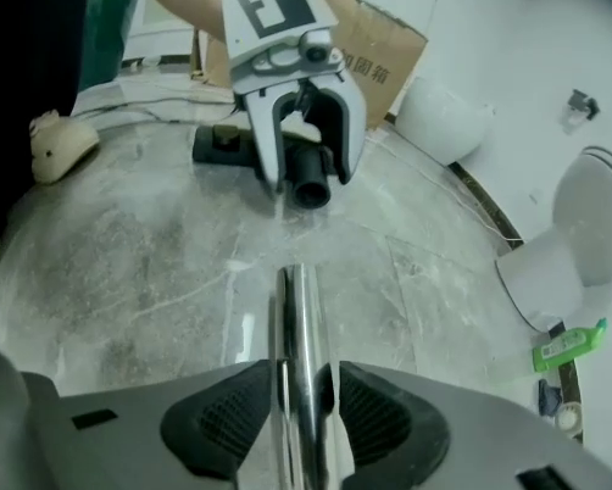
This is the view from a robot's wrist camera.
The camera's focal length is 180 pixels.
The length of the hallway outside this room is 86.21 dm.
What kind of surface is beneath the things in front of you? It is a grey, marbled tile floor.
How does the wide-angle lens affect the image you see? The view is visibly distorted, with the floor and walls curving towards the edges.
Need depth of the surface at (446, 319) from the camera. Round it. ~8in
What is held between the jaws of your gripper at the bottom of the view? A shiny metal tube.
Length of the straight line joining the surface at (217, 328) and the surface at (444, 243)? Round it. ~16in
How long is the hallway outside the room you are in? The hallway outside this room is 86.21 dm long.
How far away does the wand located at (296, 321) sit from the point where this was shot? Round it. ~4in
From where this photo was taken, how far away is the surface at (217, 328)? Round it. ~5in
